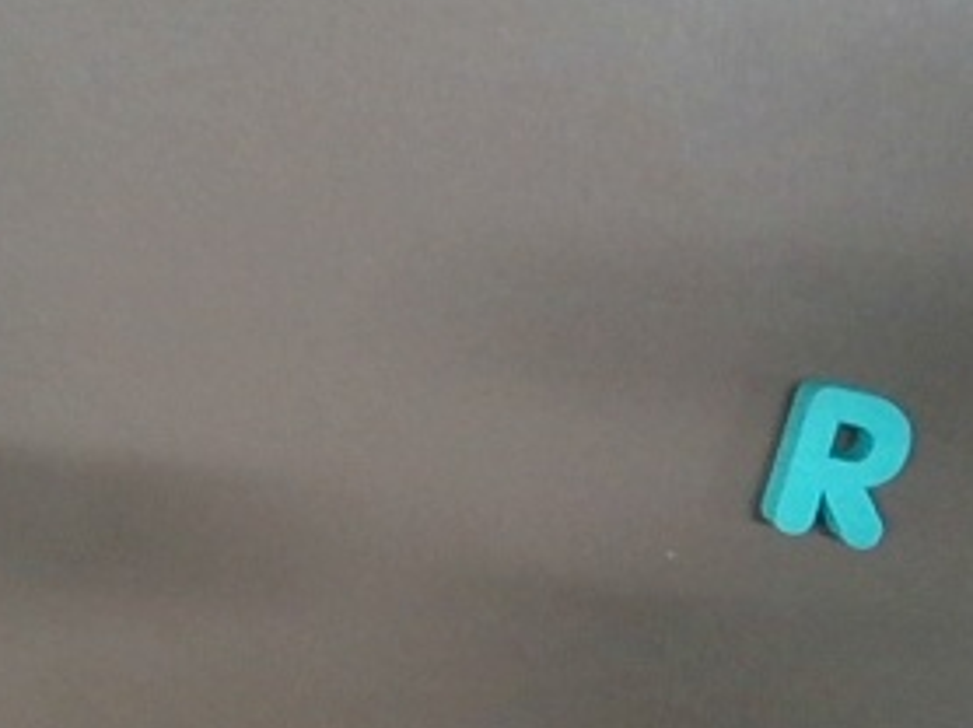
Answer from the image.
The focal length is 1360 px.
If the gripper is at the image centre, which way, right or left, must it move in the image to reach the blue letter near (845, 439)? Right.
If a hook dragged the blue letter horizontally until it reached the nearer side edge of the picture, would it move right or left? Right.
